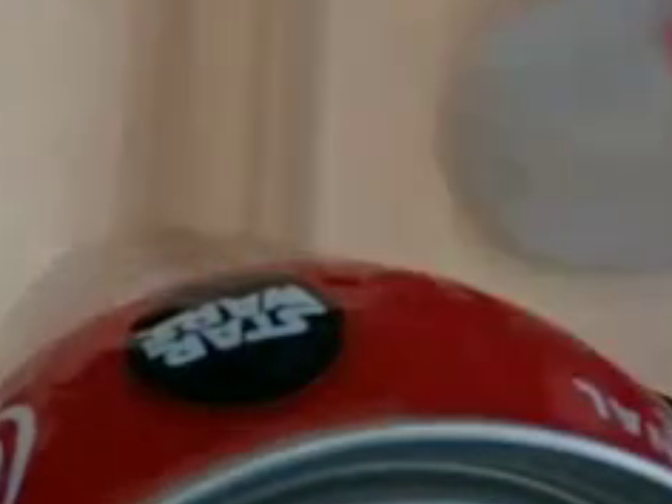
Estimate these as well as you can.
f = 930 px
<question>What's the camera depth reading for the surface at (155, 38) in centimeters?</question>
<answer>~33.8 centimeters.</answer>
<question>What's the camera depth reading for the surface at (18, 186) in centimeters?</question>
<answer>~31.5 centimeters.</answer>
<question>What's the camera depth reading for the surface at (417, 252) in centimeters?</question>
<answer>~21.1 centimeters.</answer>
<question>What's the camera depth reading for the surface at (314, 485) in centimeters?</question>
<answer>~5.7 centimeters.</answer>
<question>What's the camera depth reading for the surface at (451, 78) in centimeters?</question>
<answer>~21.7 centimeters.</answer>
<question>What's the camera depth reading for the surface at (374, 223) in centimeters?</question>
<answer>~20.8 centimeters.</answer>
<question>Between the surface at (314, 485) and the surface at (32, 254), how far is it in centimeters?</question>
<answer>~28.0 centimeters.</answer>
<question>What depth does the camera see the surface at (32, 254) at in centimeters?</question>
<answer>~31.6 centimeters.</answer>
